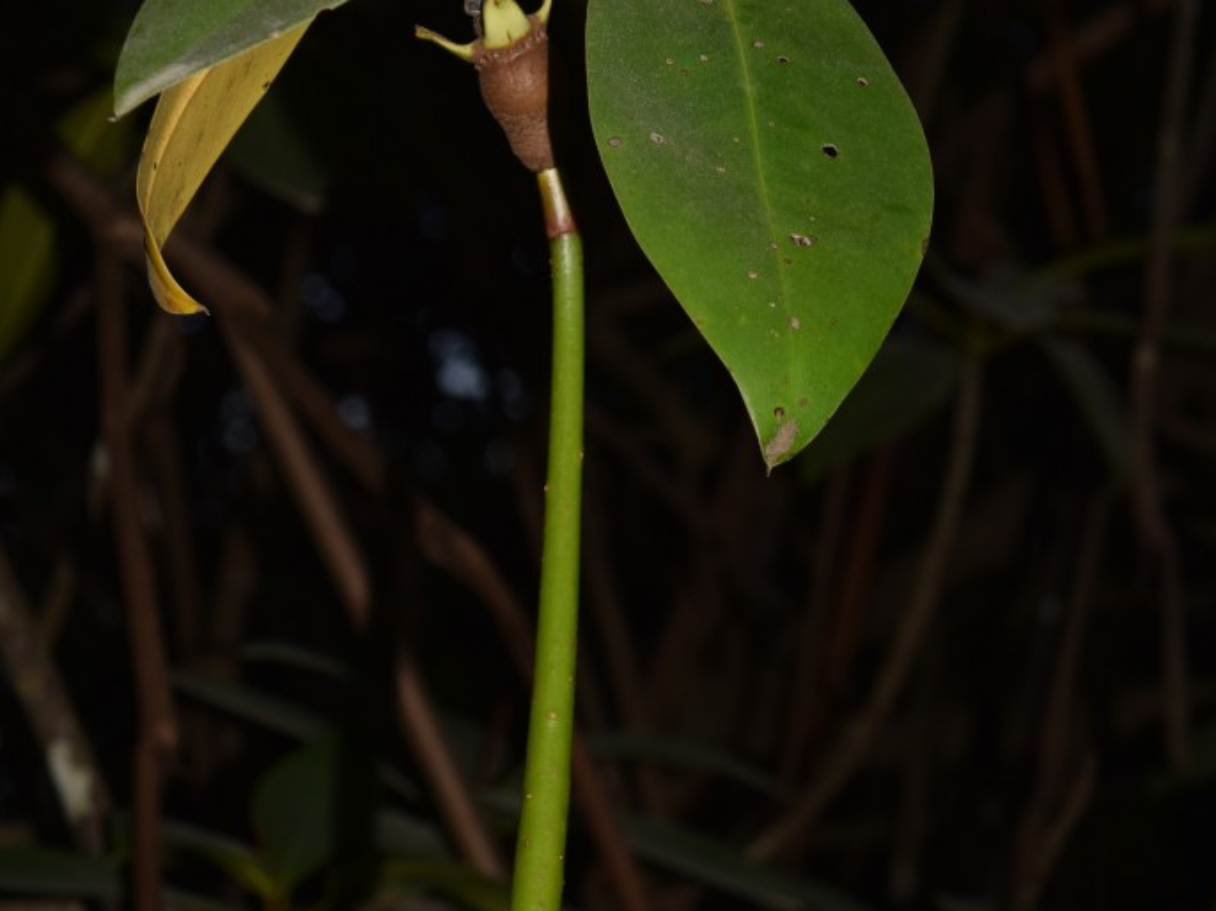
Compute the depth of point (x=782, y=247) in camera coordinates. [centimeters]

Estimated at 51.7 cm.

What distance separates the green leaf at (x=763, y=171) from the brown fruit capsule at (x=518, y=80)? [centimeters]

About 7.5 cm.

In this picture, how far from the camera is the brown fruit capsule? [centimeters]

57.9 cm.

